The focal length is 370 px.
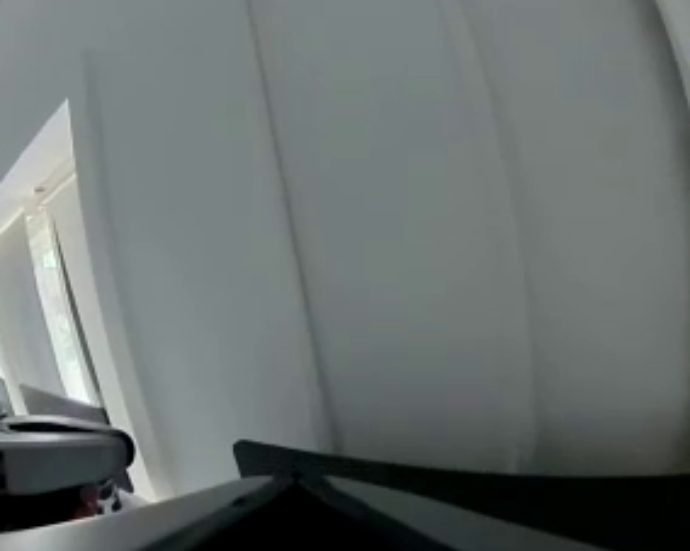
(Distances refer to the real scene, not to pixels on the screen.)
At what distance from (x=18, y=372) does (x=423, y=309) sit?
2339mm

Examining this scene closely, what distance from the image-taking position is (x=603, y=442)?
0.391 meters

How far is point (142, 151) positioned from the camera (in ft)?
2.099

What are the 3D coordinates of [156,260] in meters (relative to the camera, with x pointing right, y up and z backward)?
(-0.367, 0.031, -0.659)

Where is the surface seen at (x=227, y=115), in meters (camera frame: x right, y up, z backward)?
(-0.185, 0.262, -0.548)

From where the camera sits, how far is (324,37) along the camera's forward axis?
0.466 meters

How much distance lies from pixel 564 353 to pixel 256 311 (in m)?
0.440

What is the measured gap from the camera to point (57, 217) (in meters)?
1.171

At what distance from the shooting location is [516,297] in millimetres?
421

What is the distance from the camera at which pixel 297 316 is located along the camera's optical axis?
54.6cm

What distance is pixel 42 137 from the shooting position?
2.700 feet

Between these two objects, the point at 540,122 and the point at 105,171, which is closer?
the point at 540,122

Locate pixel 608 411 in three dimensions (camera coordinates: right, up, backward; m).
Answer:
(0.323, -0.159, -0.387)

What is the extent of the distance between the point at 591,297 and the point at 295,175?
410 millimetres

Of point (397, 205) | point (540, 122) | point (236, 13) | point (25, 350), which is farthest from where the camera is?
point (25, 350)

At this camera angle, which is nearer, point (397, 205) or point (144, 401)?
point (397, 205)

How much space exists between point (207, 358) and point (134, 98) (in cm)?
54.6

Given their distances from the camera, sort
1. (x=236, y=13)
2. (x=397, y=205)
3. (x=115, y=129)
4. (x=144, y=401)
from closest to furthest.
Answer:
(x=397, y=205) → (x=236, y=13) → (x=115, y=129) → (x=144, y=401)

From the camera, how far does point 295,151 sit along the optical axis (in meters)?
0.511

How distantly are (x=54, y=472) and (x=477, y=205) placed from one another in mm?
468

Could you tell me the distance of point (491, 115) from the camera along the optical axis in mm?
401

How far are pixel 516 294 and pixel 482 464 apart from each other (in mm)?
237
